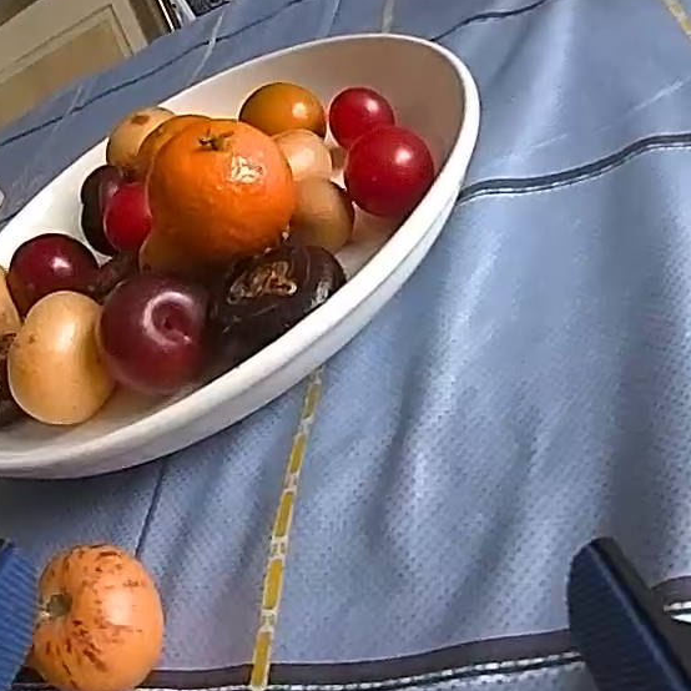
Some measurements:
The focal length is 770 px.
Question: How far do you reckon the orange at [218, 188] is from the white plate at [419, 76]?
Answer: About 0.121 meters, straight-line.

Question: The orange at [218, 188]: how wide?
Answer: Maybe 0.044 meters.

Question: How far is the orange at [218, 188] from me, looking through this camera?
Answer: I'd say 0.222 meters.

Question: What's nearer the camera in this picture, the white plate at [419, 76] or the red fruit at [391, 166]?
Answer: The red fruit is the nearer one.

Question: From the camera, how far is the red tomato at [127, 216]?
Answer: Close to 0.302 meters.

